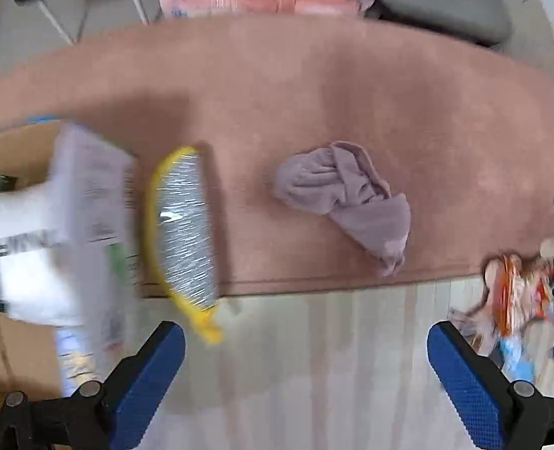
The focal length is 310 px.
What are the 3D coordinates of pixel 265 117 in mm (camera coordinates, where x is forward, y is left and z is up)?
(219, 10, 79)

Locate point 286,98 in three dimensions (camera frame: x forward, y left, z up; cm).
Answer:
(21.9, -0.6, 9.5)

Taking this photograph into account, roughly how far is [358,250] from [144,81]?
0.712 feet

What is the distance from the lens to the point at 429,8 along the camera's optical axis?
1.656ft

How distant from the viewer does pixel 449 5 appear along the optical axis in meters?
0.502

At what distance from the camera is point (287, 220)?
0.734 feet

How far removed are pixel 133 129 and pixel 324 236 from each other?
0.557 feet

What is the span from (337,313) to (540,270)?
0.238 m

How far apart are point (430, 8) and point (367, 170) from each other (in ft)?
1.943

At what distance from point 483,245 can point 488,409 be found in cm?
22.7

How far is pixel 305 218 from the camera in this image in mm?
225

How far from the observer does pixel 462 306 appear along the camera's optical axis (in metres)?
0.237

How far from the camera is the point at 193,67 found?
214 mm

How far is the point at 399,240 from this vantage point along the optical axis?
9.00 inches

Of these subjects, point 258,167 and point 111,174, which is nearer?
point 111,174

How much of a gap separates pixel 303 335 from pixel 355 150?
14.8cm

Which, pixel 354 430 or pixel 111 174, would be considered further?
pixel 354 430

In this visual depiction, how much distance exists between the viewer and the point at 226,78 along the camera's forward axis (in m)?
0.216

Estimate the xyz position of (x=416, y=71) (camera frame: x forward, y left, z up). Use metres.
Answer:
(0.223, -0.117, 0.134)

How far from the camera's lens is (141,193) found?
0.713 ft
